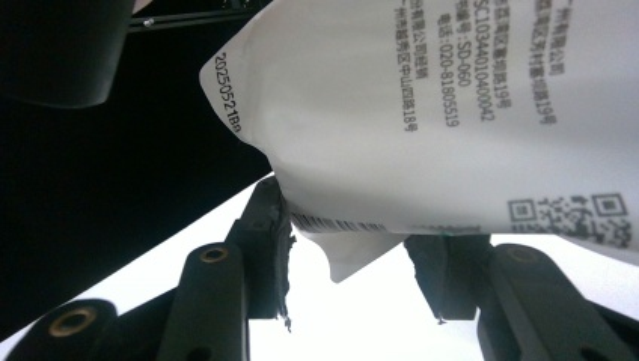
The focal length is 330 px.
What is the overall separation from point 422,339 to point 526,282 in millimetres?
145

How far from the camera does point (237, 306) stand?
5.6cm

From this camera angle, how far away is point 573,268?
0.201 metres

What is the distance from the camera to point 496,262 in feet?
0.221

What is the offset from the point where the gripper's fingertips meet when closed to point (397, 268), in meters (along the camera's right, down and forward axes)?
(0.049, 0.060, 0.131)

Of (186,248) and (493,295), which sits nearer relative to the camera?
(493,295)

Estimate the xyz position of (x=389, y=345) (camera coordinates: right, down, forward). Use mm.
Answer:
(40, 95, 187)

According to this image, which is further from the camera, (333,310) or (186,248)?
(186,248)

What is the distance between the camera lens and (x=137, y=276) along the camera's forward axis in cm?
33.0

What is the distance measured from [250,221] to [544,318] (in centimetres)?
6.1

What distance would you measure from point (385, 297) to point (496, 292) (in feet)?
0.544

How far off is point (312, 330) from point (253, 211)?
15.6cm

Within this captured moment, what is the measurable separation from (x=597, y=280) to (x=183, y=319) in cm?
23.2

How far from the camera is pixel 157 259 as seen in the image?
0.352 metres

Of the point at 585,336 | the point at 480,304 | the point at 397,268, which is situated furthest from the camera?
the point at 397,268

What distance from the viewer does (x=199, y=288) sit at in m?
0.060

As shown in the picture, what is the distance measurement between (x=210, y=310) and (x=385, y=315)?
6.91 inches

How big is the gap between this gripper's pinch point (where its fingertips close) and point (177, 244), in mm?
319

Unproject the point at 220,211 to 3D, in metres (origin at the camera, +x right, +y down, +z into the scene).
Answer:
(-0.128, 0.041, 0.428)

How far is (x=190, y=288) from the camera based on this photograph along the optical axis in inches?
2.38

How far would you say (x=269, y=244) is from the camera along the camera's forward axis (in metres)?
0.075

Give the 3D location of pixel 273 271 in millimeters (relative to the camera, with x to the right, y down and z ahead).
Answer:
(-11, 22, 77)

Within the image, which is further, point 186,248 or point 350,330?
point 186,248

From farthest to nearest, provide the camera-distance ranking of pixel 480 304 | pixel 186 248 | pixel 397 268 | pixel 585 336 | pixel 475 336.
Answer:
1. pixel 186 248
2. pixel 397 268
3. pixel 475 336
4. pixel 480 304
5. pixel 585 336

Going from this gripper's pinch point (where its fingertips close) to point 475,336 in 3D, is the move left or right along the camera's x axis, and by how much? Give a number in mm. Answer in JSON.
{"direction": "right", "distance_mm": 77}

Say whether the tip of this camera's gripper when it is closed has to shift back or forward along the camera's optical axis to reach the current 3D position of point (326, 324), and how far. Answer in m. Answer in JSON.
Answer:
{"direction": "forward", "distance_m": 0.100}

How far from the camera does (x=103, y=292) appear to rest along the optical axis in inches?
12.47
